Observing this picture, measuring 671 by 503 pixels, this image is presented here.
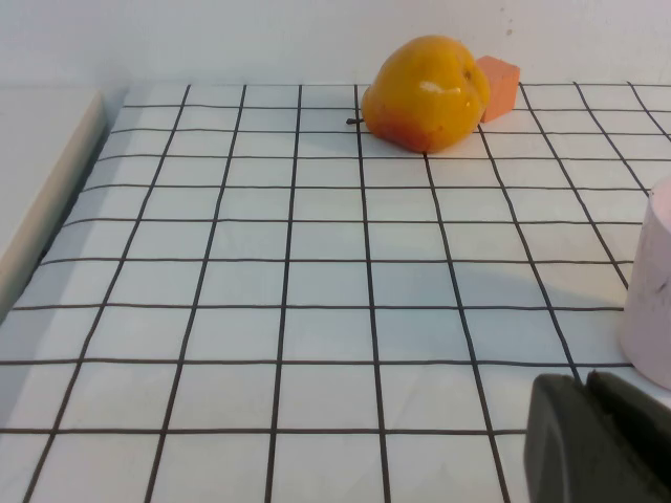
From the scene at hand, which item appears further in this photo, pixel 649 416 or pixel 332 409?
pixel 332 409

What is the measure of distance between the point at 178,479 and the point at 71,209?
0.263 meters

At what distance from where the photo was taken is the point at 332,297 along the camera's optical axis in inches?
14.23

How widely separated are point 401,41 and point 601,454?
1.692 feet

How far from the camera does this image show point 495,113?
0.526 metres

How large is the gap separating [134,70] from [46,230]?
0.197 m

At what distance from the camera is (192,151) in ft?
1.576

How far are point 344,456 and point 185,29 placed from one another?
1.314ft

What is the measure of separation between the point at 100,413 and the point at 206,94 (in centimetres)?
33.3

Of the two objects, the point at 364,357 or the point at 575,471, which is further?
the point at 364,357

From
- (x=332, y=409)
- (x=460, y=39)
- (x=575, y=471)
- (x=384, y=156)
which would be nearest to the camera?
(x=575, y=471)

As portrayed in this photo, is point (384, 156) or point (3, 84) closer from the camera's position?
point (384, 156)

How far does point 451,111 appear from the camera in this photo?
44.8cm

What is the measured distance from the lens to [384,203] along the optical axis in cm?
43.3

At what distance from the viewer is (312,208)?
0.428 m

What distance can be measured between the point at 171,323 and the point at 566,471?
0.283 meters

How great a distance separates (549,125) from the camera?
1.713 feet

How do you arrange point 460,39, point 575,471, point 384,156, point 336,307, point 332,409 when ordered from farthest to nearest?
point 460,39
point 384,156
point 336,307
point 332,409
point 575,471

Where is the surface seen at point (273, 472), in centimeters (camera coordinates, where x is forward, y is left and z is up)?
(27.7, 2.8, -9.3)

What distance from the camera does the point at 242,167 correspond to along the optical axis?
0.467m

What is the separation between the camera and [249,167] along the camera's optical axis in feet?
1.531

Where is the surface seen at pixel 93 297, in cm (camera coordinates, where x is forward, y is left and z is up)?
(35.9, 13.6, -2.2)

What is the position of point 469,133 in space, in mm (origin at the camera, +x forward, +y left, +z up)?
(478, -98, 93)
